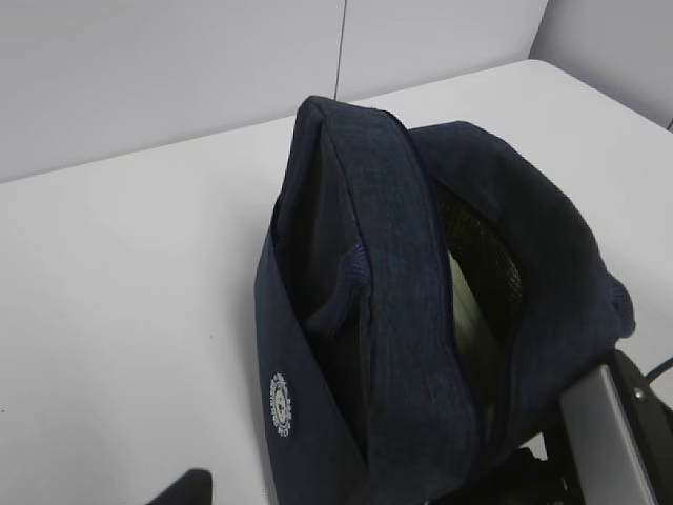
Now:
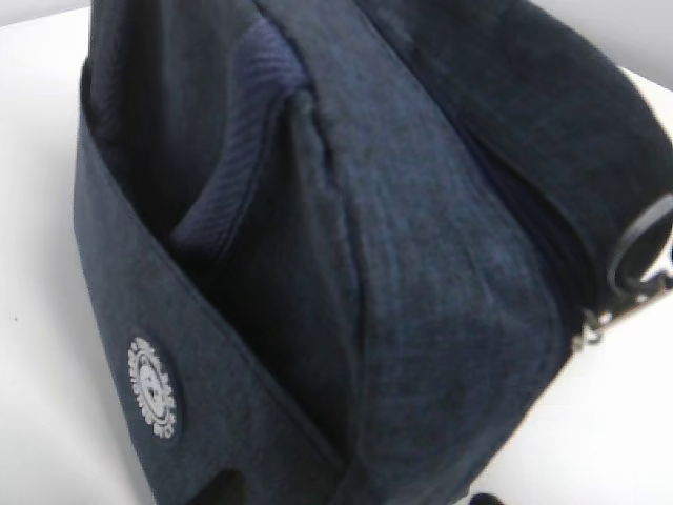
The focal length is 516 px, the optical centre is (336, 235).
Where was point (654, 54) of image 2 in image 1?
out of view
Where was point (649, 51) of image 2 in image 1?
out of view
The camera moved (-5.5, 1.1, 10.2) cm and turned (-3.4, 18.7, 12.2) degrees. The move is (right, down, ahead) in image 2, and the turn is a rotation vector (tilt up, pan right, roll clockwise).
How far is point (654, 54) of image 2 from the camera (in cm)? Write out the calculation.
Match in image 1: out of view, so can't triangulate
Estimated depth ≈ 41.8 cm
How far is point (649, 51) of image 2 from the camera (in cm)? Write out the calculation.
Match in image 1: out of view, so can't triangulate
Estimated depth ≈ 42.2 cm
